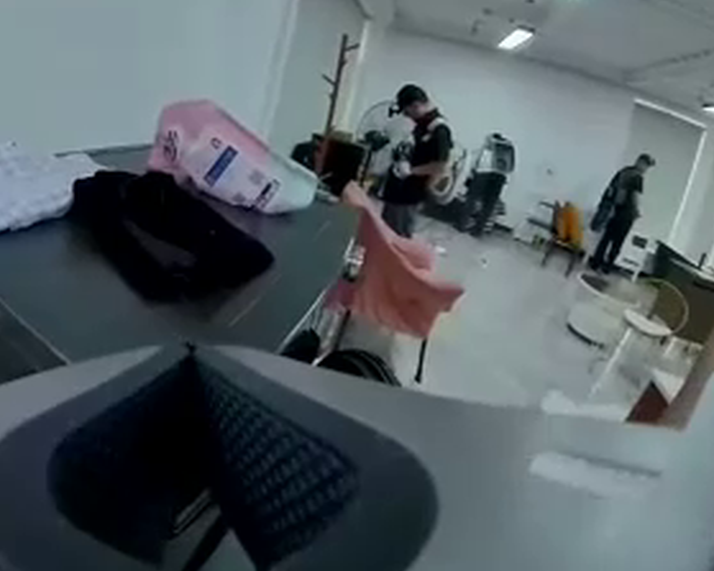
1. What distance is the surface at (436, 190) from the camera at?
~2.7 m
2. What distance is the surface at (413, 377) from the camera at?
~2.3 m
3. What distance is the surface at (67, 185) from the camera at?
~0.3 m
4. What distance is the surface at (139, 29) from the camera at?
~0.8 m
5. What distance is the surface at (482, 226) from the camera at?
~5.3 m
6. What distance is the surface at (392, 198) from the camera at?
~2.8 m
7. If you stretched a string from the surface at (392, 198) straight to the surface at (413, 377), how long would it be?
~1.2 m
